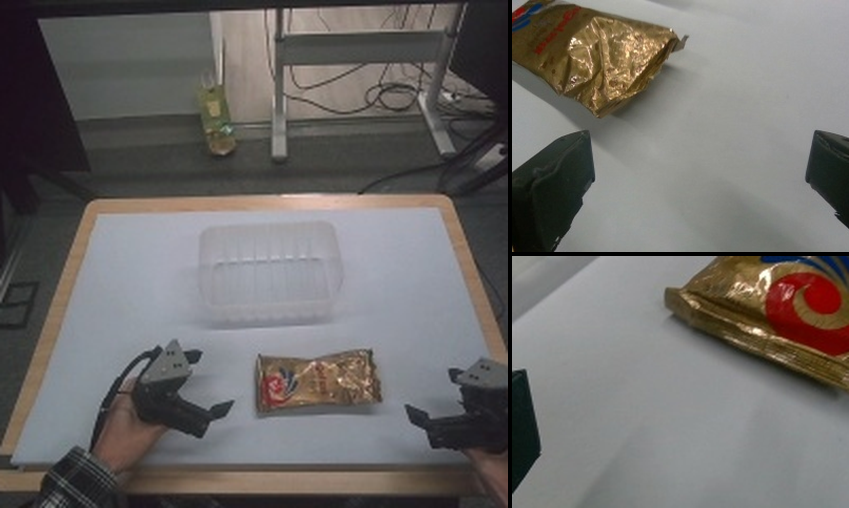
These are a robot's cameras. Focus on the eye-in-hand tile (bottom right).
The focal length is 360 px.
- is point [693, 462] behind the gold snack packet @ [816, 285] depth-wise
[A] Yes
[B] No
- [B] No
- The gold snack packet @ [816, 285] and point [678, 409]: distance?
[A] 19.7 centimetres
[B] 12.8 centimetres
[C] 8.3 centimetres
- [C] 8.3 centimetres
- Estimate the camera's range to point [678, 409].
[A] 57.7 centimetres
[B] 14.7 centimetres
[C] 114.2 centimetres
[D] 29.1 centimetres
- [B] 14.7 centimetres
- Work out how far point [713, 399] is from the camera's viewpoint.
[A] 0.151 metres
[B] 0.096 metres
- [A] 0.151 metres
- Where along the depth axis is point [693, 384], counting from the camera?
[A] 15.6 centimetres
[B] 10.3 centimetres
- [A] 15.6 centimetres
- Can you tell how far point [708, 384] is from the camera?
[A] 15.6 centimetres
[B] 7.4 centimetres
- [A] 15.6 centimetres
